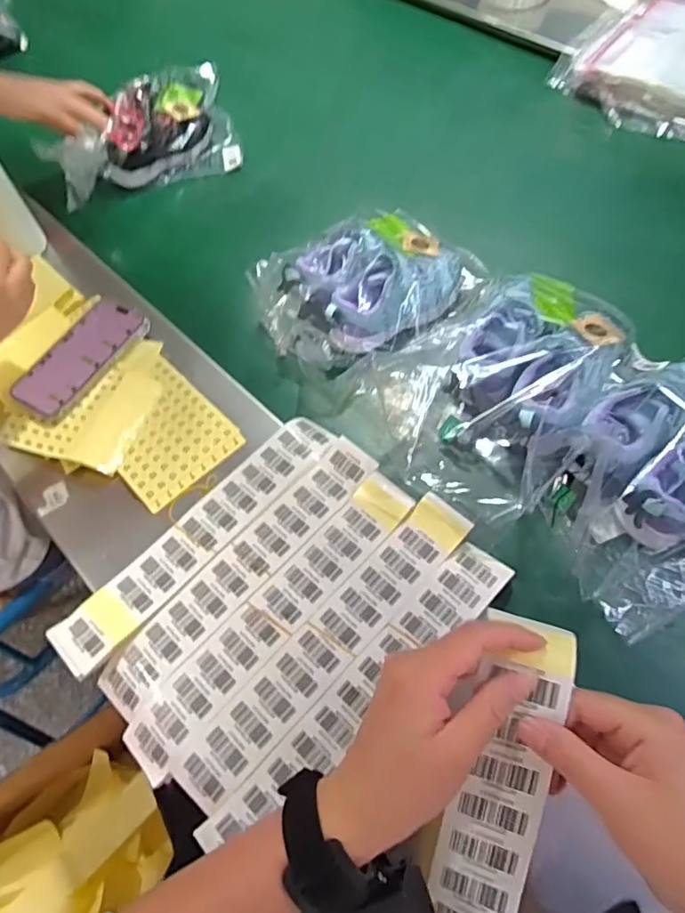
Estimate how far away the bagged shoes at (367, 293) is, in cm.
68.0
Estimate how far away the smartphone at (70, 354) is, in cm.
65.5
